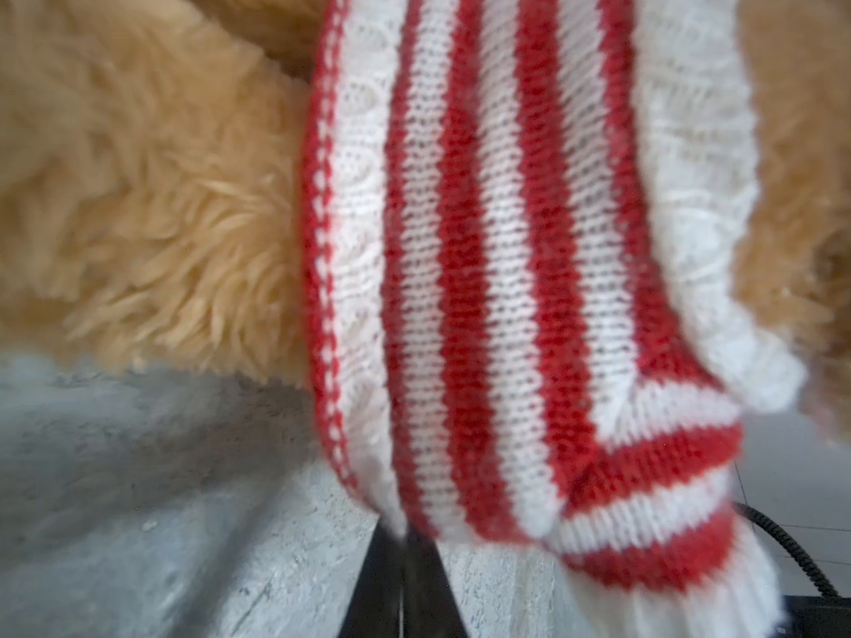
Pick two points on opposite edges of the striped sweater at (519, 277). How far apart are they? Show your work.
Real size: about 5.7 cm
Edges: (306, 277), (729, 277)
Apparent size = 729 - 306 = 423 px
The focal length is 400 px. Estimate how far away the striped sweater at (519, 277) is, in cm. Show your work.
Distance = focal length * real size / apparent size = 400 * 5.7 / 423 = 5.4 cm
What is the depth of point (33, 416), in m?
0.079
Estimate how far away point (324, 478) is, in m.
0.122
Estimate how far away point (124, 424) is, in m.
0.089
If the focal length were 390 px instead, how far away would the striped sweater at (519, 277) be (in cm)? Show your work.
Distance = focal length * real size / apparent size = 390 * 5.7 / 423 = 5.3 cm
